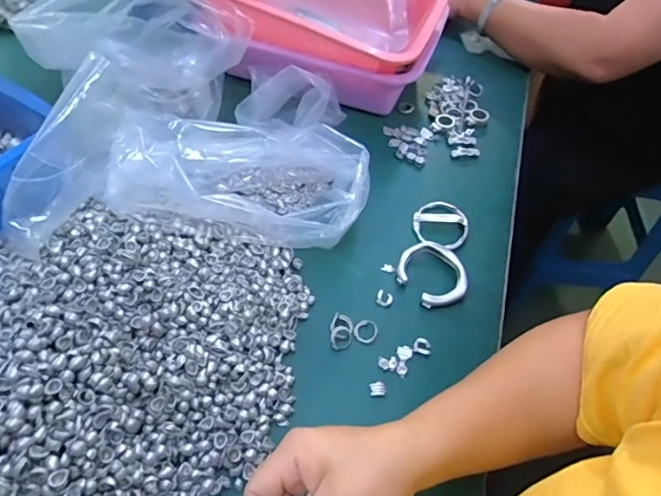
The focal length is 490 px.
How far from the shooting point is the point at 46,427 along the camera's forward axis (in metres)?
0.34

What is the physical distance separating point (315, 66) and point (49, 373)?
17.11 inches

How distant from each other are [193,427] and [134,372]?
0.213 feet

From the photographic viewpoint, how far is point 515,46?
68.0 centimetres

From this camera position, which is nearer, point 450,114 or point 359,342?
point 359,342

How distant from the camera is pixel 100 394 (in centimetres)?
37.2

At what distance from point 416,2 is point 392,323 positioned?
1.516 feet

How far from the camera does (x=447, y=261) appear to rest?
0.50 metres

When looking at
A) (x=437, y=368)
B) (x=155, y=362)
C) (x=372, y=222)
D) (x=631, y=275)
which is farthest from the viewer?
(x=631, y=275)

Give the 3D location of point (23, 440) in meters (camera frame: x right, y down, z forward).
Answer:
(-0.207, 0.130, 0.331)

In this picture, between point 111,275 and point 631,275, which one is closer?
point 111,275

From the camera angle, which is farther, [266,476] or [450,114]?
[450,114]

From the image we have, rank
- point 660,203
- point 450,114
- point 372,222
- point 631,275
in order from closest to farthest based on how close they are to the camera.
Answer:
1. point 372,222
2. point 450,114
3. point 660,203
4. point 631,275

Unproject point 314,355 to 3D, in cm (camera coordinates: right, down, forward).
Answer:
(-1.4, 9.8, 44.9)

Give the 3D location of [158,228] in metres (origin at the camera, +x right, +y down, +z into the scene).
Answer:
(-0.160, -0.018, 0.457)

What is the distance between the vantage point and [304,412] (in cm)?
42.0

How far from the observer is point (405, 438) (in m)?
0.30

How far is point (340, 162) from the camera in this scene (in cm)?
51.6

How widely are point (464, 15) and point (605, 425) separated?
2.019 feet

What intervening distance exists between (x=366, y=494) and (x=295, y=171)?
0.36 metres

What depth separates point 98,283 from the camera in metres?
0.42

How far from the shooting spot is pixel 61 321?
0.39 metres

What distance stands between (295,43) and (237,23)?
0.238 feet
